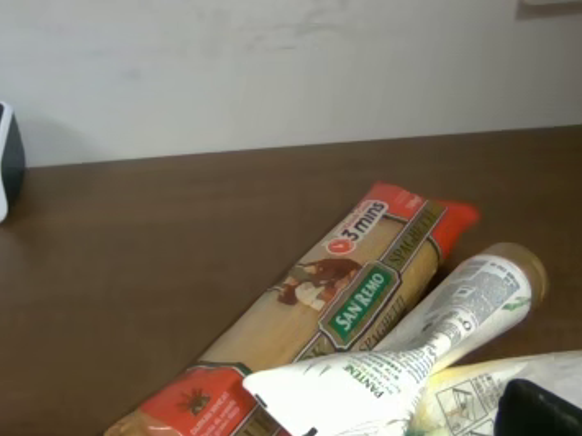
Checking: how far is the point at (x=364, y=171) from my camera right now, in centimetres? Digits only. 57.9
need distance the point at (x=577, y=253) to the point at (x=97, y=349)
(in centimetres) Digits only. 37.5
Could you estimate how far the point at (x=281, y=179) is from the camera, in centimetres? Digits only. 56.7
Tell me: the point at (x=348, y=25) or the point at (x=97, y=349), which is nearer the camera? point at (x=97, y=349)
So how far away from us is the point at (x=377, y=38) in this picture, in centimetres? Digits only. 58.3
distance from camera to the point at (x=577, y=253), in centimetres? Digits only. 44.7
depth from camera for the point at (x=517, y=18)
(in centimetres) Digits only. 59.1
